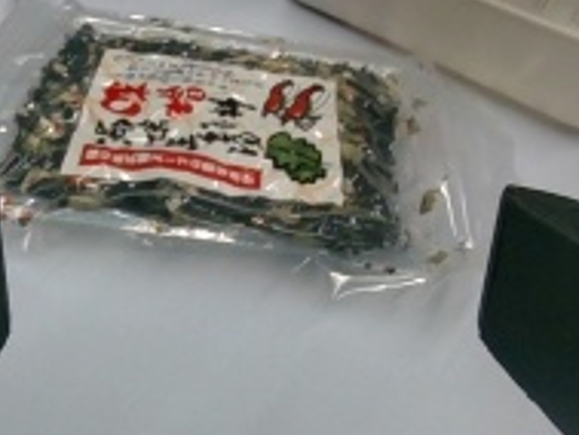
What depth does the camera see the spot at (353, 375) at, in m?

I'd estimate 0.243 meters.

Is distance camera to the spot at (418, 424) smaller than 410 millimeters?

yes

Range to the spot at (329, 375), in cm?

Estimated at 24.1 centimeters.

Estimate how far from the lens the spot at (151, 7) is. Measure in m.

About 0.406 meters.

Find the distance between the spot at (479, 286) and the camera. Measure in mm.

It's about 286 millimeters away.

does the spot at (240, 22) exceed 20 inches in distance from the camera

no

